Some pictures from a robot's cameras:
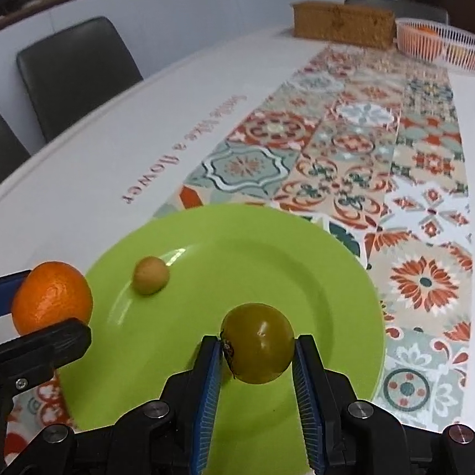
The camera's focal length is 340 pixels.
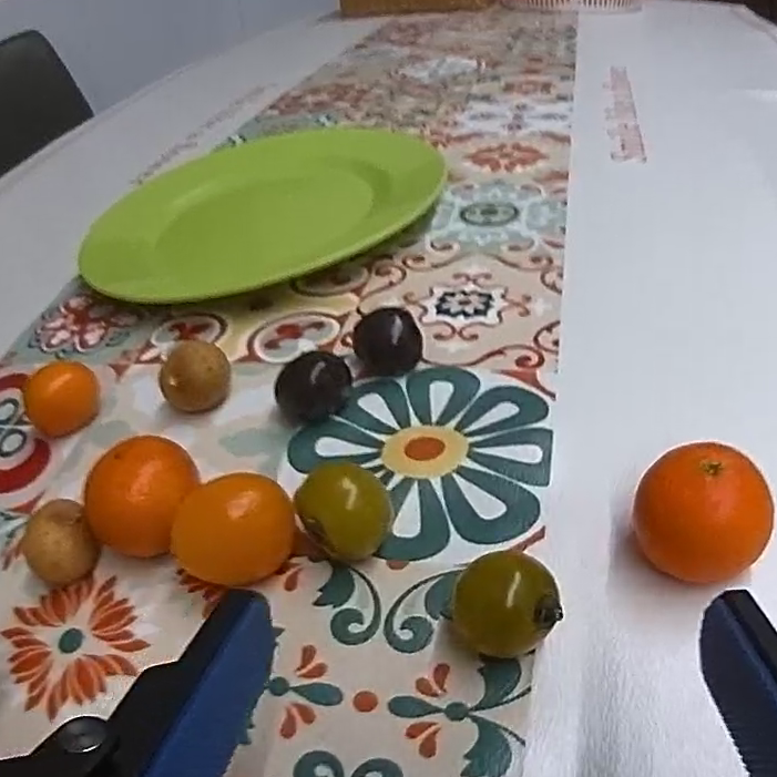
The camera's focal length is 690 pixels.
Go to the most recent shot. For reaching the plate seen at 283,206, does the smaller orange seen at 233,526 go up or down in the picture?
up

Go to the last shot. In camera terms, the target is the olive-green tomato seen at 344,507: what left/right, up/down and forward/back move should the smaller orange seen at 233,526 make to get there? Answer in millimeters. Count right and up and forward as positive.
31, 6, 7

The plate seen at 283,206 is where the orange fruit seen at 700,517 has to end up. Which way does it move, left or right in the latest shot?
left

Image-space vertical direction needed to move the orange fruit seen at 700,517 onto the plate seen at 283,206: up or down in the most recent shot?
up

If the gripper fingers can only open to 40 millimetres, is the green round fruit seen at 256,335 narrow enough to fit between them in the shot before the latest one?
yes

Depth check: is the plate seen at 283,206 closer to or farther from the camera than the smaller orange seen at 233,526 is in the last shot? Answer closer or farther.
farther

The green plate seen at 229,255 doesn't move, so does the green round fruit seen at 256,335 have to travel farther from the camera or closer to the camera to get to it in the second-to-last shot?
farther

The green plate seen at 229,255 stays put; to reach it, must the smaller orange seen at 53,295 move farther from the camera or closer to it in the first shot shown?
farther

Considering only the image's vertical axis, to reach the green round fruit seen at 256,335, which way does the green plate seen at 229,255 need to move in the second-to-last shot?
down

